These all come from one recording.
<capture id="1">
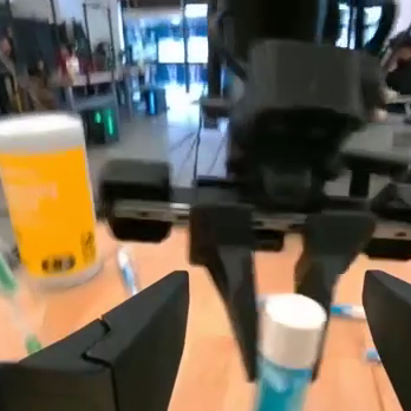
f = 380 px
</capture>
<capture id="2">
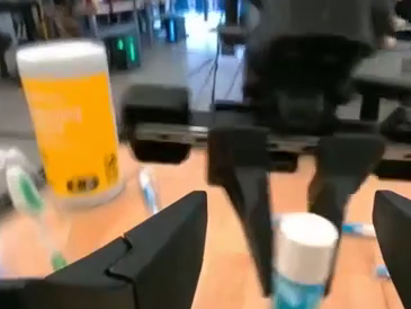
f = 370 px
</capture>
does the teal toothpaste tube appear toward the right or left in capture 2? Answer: Right.
